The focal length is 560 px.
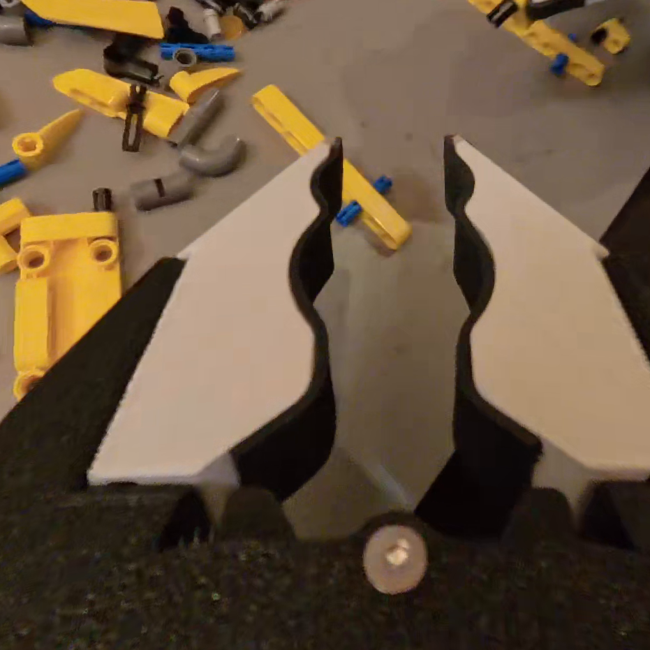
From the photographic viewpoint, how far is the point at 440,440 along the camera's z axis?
182 millimetres

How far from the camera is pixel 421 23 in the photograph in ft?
0.689

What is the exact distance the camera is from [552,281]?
86 millimetres

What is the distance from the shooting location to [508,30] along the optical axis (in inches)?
8.63

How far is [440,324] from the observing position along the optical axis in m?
0.188

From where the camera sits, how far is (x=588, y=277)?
0.086 m

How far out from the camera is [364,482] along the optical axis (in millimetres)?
175
